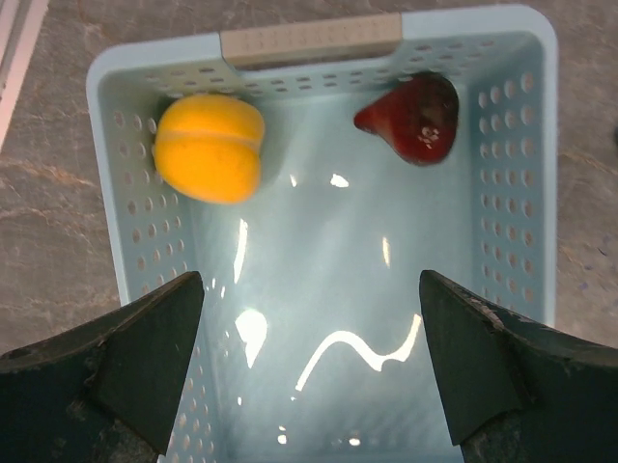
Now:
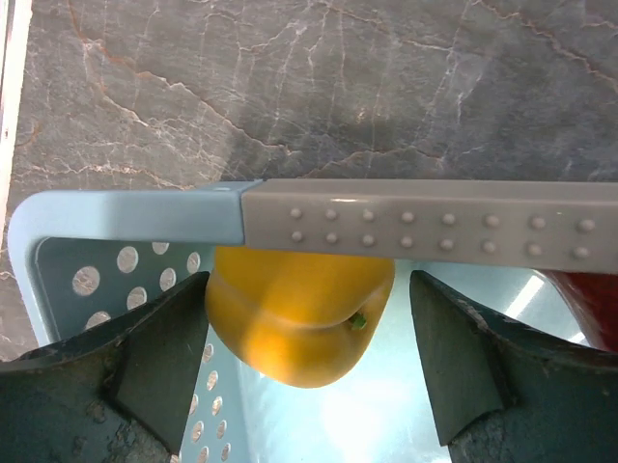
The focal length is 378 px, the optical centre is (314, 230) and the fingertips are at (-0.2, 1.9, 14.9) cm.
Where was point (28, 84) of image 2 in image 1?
[36, 55]
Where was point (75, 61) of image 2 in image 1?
[78, 38]
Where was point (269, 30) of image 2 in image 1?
[213, 16]
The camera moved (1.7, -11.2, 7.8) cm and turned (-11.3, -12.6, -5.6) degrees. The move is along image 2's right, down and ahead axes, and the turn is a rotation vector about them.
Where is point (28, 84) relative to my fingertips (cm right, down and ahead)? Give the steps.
Match in image 1: (36, 55)
Lens distortion: small
Corrected for the turn = (36, 55) rotated by (11.3, 12.6, 5.6) degrees = (145, -39)
Disparity in y = -39 - 84 = -123 px
Pixels from centre = -39 - 230 = -269 px
Depth = (focal length × move down - pixels from centre × move ahead) / disparity = (378 × (-11.2) - (-269) × 7.8) / (-123) = (-4233.6 - (-2098.2)) / (-123) = -2135.4 / (-123) = 17.4 cm
Right of the camera ≈ -13.4 cm
Down from the camera ≈ -6.8 cm
From the fingertips = (right, down, depth) - fingertips = (-13.4, -6.8, 17.4) - (-0.2, 1.9, 14.9) = (-13.2, -8.7, 2.5) cm
Between the fingers? no
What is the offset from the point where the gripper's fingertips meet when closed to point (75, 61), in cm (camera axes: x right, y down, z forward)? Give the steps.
Match in image 1: (78, 38)
Lens distortion: small
Corrected for the turn = (78, 38) rotated by (11.3, 12.6, 5.6) degrees = (182, -60)
Disparity in y = -60 - 61 = -121 px
Pixels from centre = -60 - 230 = -290 px
Depth = (focal length × move down - pixels from centre × move ahead) / disparity = (378 × (-11.2) - (-290) × 7.8) / (-121) = (-4233.6 - (-2262)) / (-121) = -1971.6 / (-121) = 16.3 cm
Right of the camera ≈ -10.5 cm
Down from the camera ≈ -7.4 cm
From the fingertips = (right, down, depth) - fingertips = (-10.5, -7.4, 16.3) - (-0.2, 1.9, 14.9) = (-10.3, -9.3, 1.4) cm
Between the fingers? no
